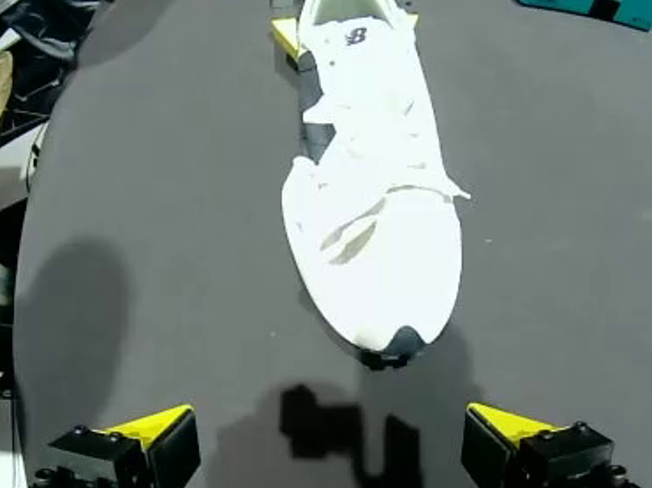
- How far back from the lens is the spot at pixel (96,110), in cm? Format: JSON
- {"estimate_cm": 34.4}
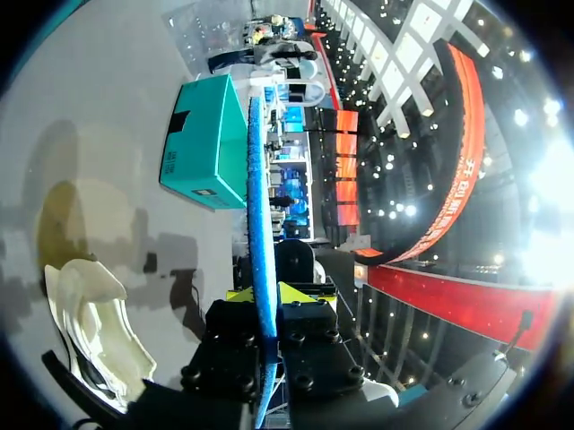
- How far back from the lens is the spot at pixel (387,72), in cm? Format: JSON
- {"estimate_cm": 400.5}
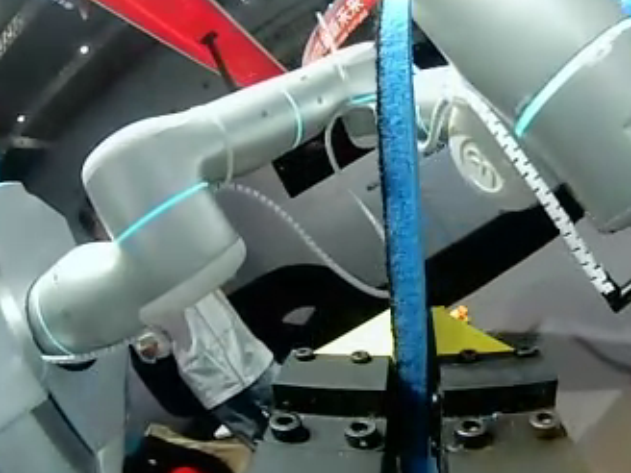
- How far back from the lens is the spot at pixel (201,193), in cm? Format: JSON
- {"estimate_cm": 40.4}
